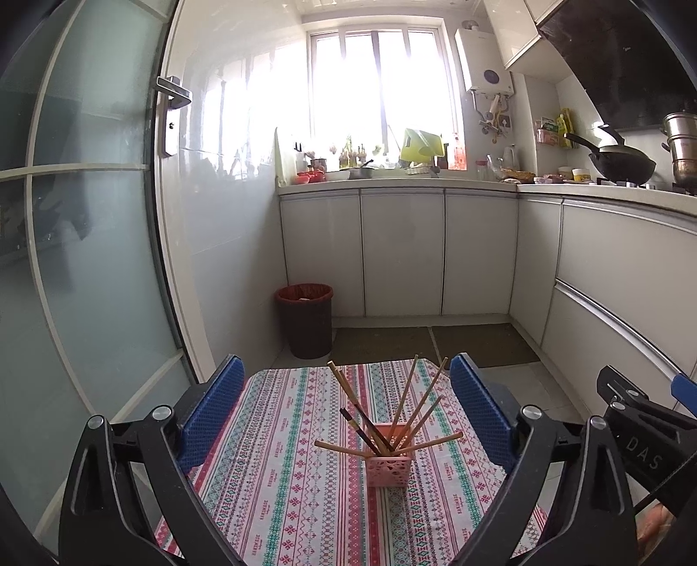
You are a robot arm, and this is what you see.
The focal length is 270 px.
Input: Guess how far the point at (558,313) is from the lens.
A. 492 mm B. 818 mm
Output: B
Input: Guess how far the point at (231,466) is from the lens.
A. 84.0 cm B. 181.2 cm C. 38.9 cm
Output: C
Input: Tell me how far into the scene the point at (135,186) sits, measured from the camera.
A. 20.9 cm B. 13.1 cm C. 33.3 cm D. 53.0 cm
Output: C
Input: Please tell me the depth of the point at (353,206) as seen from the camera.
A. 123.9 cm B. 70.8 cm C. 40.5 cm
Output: A
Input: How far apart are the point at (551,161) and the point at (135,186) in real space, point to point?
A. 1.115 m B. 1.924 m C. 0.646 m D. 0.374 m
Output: B
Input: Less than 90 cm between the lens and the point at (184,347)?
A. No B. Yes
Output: B
